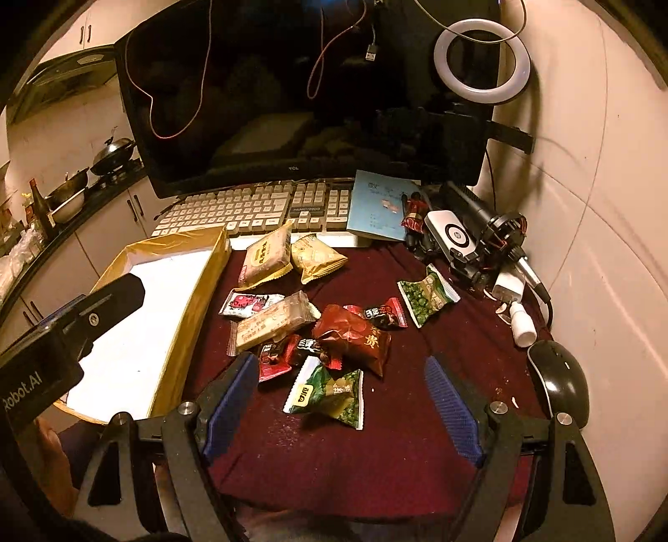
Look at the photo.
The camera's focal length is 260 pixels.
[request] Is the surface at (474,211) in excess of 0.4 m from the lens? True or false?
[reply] False
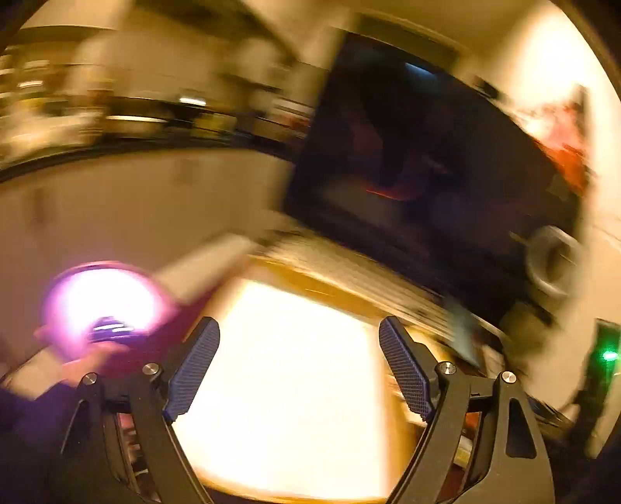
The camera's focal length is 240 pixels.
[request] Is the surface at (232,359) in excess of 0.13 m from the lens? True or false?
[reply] True
